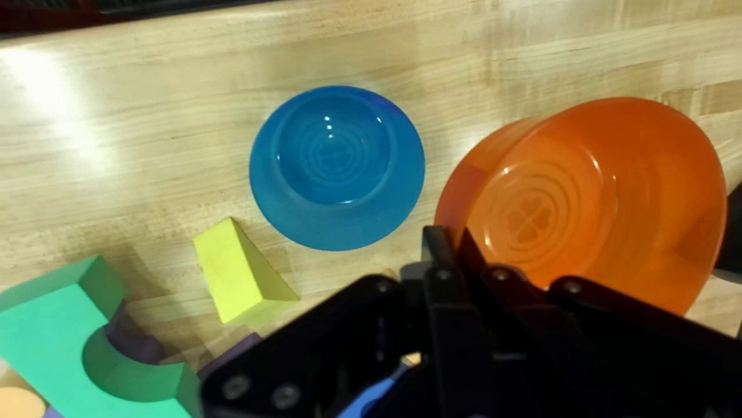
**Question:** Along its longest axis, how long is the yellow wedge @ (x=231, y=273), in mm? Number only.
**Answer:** 93

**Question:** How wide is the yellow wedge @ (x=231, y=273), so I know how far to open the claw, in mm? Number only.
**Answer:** 51

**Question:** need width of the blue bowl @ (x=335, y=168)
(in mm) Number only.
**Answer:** 120

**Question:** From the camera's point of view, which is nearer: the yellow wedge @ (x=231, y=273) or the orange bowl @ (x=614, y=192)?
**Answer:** orange bowl

